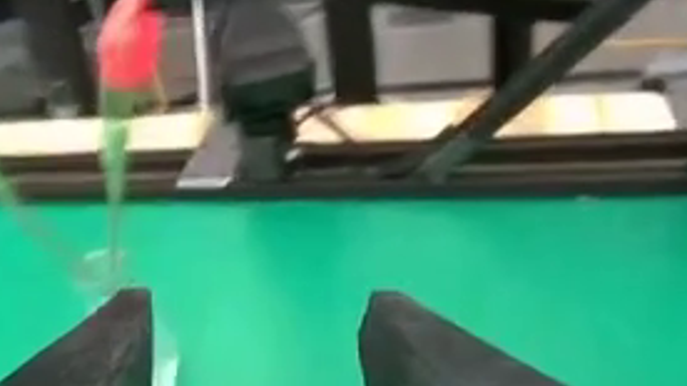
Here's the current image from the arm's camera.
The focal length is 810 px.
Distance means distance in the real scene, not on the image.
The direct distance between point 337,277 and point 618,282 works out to 198 mm.
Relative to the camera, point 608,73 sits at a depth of 2572 mm.
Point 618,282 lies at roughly 615 mm from the camera.
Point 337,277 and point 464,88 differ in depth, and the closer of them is point 337,277.
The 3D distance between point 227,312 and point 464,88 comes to 2064 mm.
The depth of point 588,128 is 796 mm.
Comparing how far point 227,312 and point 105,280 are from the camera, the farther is point 227,312.
